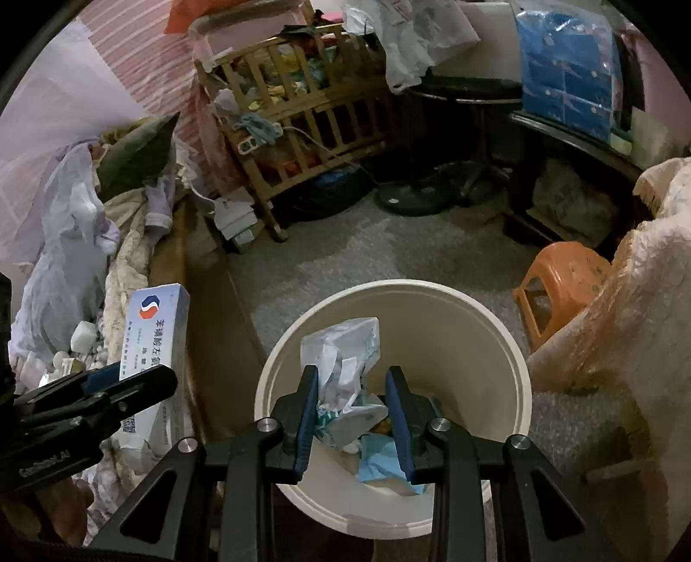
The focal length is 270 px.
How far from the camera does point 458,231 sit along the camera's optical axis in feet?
2.858

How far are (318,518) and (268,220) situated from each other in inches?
42.33

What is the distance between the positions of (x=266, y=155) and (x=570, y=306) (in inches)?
41.30

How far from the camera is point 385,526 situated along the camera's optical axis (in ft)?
0.507

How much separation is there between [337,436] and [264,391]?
16.6cm

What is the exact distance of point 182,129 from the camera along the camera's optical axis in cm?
102.4

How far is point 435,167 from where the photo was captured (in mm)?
1060

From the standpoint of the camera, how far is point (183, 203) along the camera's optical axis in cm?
53.5

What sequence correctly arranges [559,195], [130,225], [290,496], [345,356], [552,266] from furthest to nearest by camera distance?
[559,195] → [552,266] → [130,225] → [290,496] → [345,356]

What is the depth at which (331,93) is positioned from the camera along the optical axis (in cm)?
77.7

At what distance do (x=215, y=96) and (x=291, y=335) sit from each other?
34.86 inches

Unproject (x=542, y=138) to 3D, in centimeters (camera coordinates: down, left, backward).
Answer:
(-46.4, -53.9, -47.4)

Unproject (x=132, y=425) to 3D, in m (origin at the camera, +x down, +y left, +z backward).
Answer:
(0.070, 0.128, -0.108)

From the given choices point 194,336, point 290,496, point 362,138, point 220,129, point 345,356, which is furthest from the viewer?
point 220,129

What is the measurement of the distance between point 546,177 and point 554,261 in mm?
311

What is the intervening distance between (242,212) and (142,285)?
31.60 inches

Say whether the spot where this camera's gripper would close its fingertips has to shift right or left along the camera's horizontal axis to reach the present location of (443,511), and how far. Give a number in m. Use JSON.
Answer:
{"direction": "right", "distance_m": 0.022}

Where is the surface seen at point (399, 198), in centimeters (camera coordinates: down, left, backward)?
(-44.7, -21.3, -101.9)

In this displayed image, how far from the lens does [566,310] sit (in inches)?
16.13

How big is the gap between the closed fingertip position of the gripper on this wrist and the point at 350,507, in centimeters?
17.5

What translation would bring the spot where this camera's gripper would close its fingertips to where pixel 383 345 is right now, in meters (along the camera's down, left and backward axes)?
(0.017, -0.050, -0.244)

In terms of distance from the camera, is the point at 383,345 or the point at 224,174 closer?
the point at 383,345

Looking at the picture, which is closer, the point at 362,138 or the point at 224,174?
the point at 362,138

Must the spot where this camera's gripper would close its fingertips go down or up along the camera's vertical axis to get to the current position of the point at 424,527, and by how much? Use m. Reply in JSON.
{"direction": "down", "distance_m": 0.129}

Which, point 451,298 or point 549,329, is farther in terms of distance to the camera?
point 549,329

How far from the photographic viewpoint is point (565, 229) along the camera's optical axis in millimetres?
547

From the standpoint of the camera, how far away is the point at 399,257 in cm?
86.5
